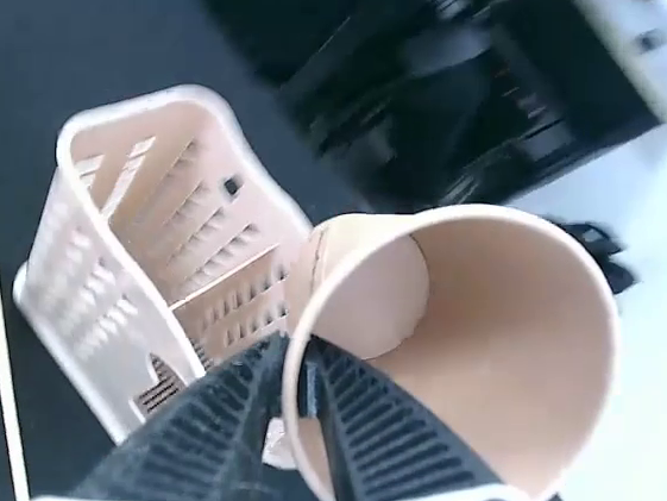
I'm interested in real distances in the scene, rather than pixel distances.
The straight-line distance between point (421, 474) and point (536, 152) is 1429 mm.
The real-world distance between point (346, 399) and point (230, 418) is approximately 23 mm.
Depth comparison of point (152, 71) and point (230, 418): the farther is point (152, 71).
